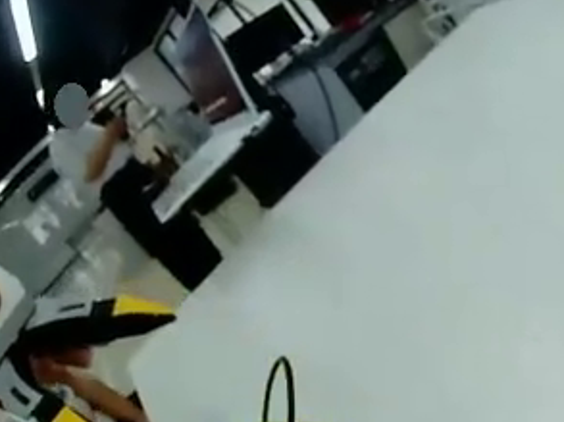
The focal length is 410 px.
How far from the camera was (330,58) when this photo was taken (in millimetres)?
2027

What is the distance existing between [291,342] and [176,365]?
0.177 metres

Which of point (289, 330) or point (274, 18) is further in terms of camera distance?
point (274, 18)

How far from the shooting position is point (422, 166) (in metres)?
0.460

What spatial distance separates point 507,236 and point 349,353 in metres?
0.156

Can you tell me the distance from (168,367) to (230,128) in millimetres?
510

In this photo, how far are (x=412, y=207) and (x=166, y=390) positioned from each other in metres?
0.339

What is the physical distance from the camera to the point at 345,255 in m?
0.418

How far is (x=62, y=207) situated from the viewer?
461.8 centimetres

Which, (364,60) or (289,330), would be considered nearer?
(289,330)

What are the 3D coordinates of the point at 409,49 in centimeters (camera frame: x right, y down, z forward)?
(74.0, -95.5, 218.1)

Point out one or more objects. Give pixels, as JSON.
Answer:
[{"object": "ring", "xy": [282, 394]}]

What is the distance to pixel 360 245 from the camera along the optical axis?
16.25 inches

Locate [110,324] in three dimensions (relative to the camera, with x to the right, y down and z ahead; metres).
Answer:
(-0.128, 0.083, 0.276)

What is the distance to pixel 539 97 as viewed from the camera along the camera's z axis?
404mm

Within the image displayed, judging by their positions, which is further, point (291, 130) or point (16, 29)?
point (16, 29)

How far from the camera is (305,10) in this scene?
3.747 metres

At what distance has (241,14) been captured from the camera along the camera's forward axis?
4.296m
